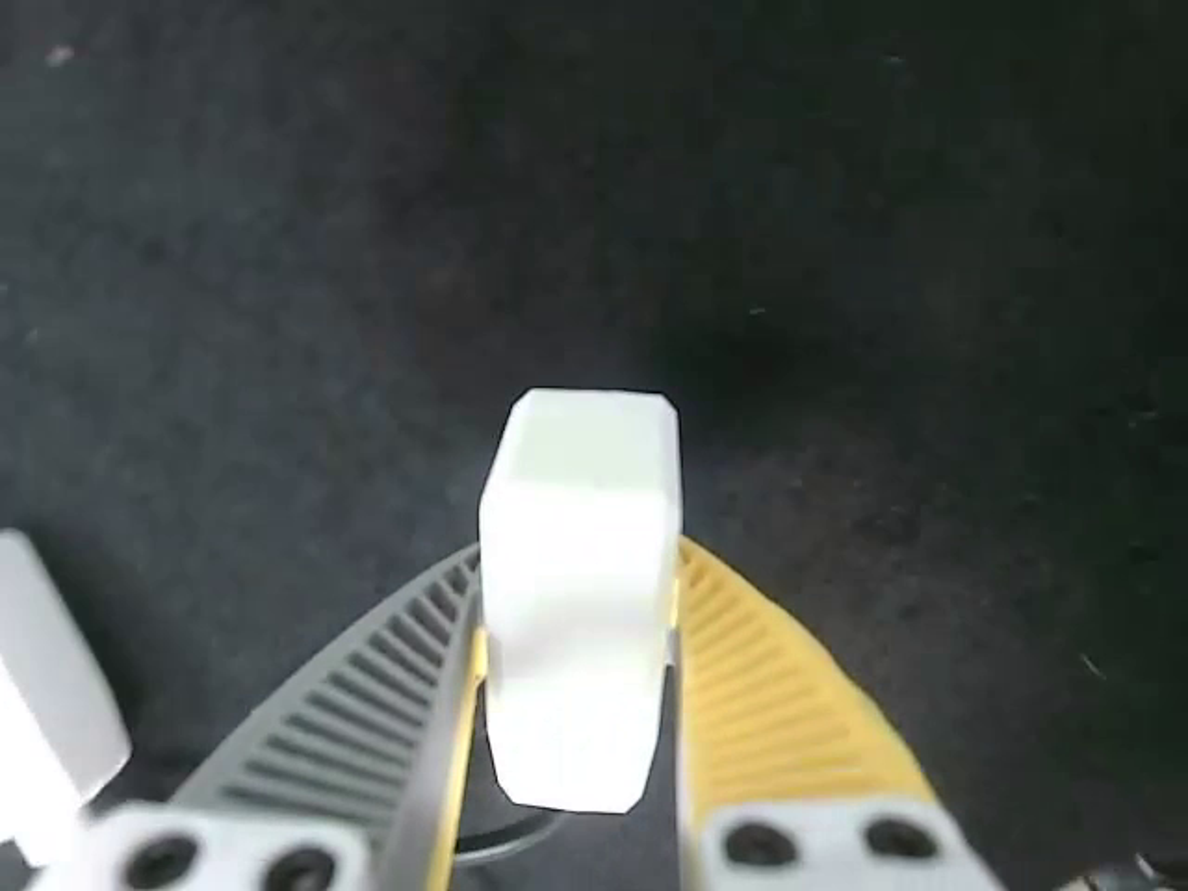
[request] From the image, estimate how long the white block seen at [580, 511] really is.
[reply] 60 millimetres.
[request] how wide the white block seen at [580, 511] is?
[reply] 23 millimetres.
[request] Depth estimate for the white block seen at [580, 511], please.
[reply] 95 millimetres.
